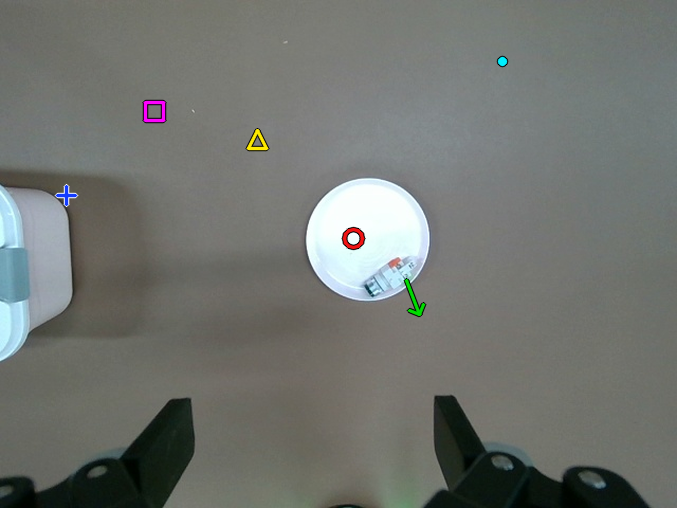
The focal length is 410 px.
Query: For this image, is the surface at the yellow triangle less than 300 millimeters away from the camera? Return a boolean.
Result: False
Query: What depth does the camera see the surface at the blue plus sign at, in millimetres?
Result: ~623 millimeters
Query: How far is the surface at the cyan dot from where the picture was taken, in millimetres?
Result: ~591 millimeters
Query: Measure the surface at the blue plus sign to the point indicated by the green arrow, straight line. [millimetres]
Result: ~578 millimeters
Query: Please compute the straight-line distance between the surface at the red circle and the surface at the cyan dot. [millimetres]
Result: ~337 millimeters
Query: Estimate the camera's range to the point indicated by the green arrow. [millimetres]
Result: ~649 millimeters
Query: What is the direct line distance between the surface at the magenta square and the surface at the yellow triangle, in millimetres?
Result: ~157 millimeters
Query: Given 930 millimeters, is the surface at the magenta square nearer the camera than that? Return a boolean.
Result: True
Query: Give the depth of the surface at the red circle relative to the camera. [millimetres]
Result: ~628 millimeters
